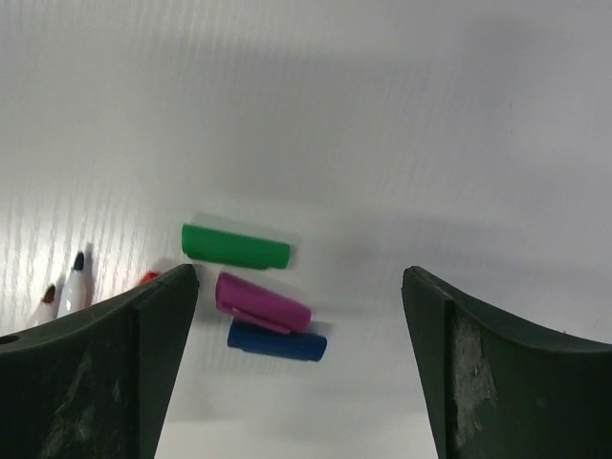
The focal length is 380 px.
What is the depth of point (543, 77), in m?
0.158
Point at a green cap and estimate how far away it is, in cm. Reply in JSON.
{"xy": [205, 244], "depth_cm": 14.1}
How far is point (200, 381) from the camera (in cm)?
16.5
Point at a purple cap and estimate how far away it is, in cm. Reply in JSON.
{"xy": [245, 300], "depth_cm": 15.1}
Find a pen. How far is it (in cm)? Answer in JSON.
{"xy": [73, 292], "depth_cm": 13.9}
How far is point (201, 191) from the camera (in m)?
0.143
